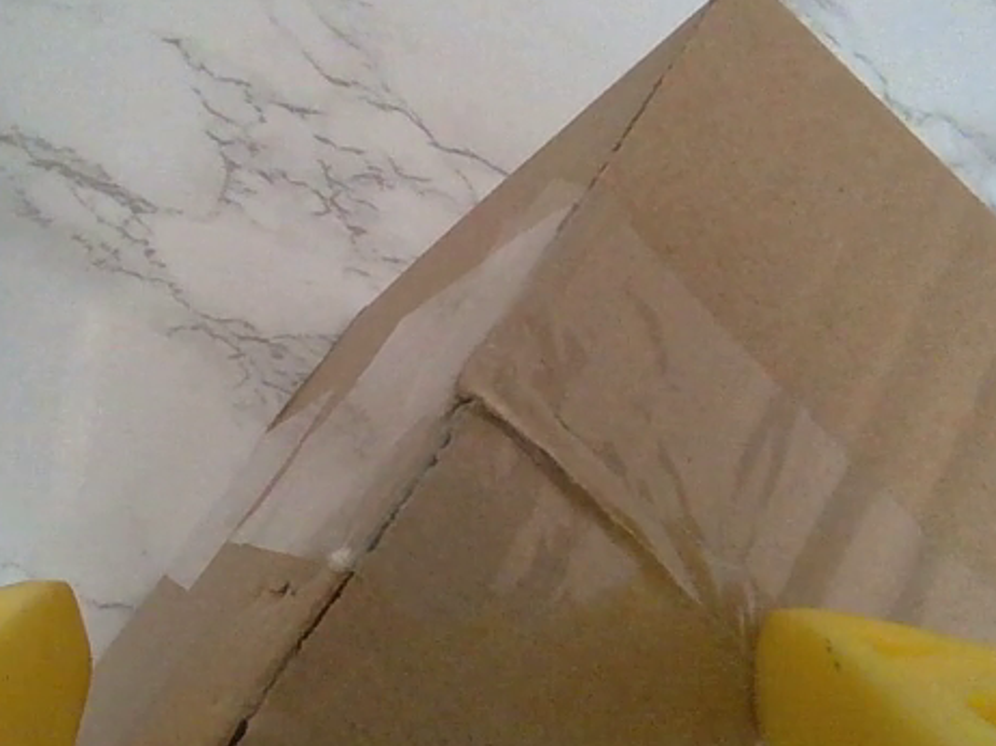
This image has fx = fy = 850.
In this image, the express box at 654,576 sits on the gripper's right.
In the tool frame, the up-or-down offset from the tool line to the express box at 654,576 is 10mm up.
